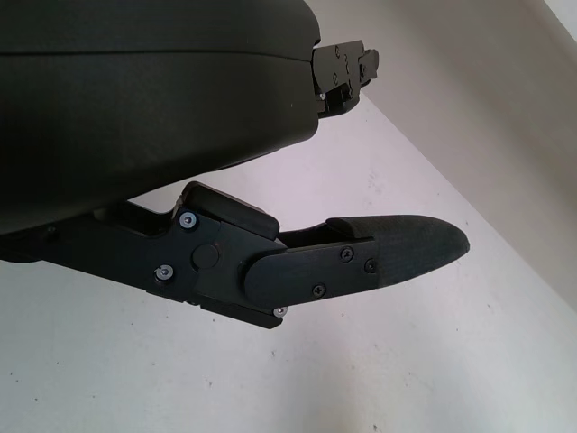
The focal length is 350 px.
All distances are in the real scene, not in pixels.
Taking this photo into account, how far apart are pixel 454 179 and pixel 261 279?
1.665 feet

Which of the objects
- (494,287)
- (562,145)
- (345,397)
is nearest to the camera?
(345,397)

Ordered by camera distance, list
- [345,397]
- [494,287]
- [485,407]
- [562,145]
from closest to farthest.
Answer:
[345,397] < [485,407] < [494,287] < [562,145]

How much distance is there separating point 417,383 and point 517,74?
0.421 meters

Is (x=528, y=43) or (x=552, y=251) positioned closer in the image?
(x=528, y=43)

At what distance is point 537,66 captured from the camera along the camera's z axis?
1.452 feet

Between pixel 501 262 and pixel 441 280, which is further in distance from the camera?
pixel 501 262

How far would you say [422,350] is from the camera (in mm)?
271

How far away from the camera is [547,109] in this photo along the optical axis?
469 mm

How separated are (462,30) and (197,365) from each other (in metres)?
0.498

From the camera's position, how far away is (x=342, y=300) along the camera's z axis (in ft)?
0.801

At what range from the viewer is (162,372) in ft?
0.528

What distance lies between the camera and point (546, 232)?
1.799ft

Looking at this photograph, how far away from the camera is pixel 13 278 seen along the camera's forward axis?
0.145 m

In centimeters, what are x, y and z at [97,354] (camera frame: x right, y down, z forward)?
(-8.1, 6.0, 15.0)

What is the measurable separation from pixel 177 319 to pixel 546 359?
40.8 cm

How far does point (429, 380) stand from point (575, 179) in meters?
0.435

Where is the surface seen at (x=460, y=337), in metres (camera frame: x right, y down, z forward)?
(0.150, 0.108, 0.306)

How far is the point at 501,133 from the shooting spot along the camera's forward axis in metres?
0.509

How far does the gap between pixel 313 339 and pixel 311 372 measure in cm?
1.9

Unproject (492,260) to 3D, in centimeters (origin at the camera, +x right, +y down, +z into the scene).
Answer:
(23.7, 5.4, 40.7)

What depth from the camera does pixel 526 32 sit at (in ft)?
1.396
